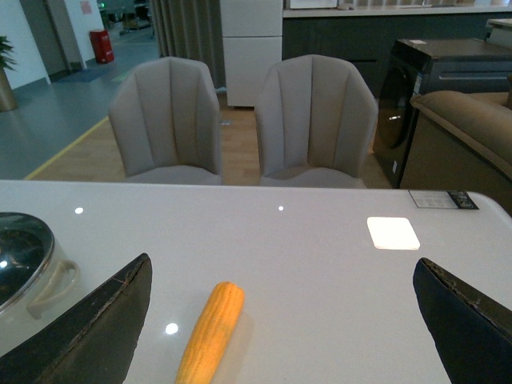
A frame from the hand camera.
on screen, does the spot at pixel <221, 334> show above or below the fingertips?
The spot at pixel <221, 334> appears below the fingertips in the photo.
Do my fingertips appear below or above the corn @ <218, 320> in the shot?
The fingertips appear above the corn @ <218, 320> in the shot.
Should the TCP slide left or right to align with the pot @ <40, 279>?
Left, that's it.
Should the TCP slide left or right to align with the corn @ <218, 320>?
Left, that's it.
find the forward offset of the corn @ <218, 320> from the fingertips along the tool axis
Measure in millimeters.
About 207 mm along the axis.
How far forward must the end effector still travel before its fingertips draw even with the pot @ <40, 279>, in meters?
Roughly 0.199 m ahead of the tips.
